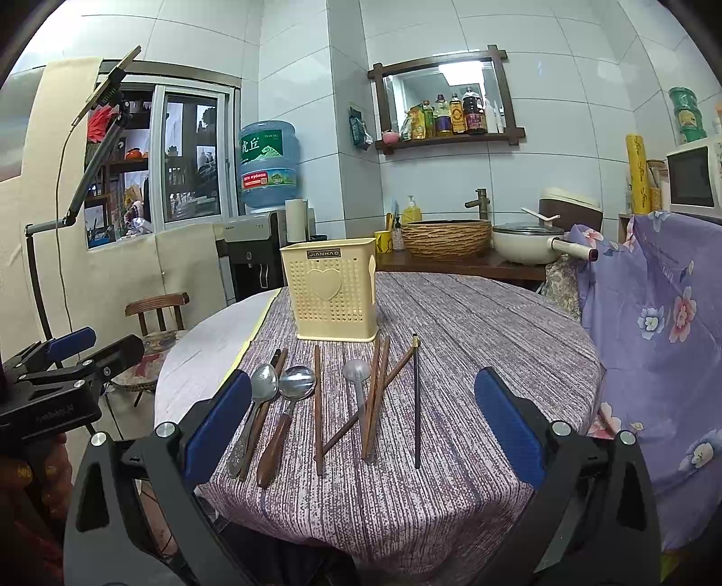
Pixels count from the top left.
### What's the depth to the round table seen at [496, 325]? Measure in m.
The round table seen at [496, 325] sits about 0.430 m away.

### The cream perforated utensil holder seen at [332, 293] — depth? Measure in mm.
I'd estimate 412 mm.

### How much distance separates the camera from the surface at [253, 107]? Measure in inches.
The depth is 46.1 in.

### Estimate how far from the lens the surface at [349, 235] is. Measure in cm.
I'd estimate 118.5 cm.

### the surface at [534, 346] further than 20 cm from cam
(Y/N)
Y.

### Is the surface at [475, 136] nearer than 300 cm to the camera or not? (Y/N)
Y.

